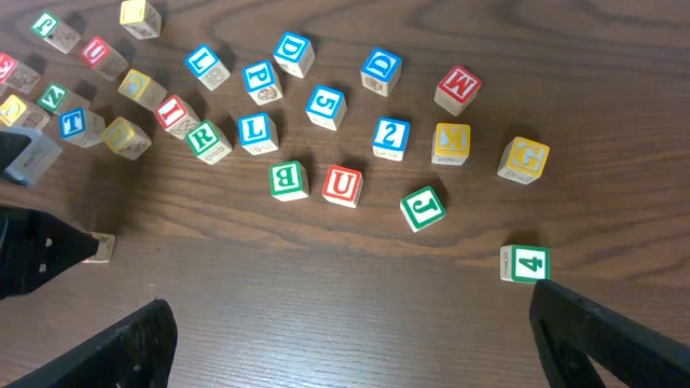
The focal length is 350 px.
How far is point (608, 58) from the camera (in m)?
0.346
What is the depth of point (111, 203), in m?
0.385
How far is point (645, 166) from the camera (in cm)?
32.1
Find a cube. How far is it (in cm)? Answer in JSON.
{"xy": [525, 152], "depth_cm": 30.7}
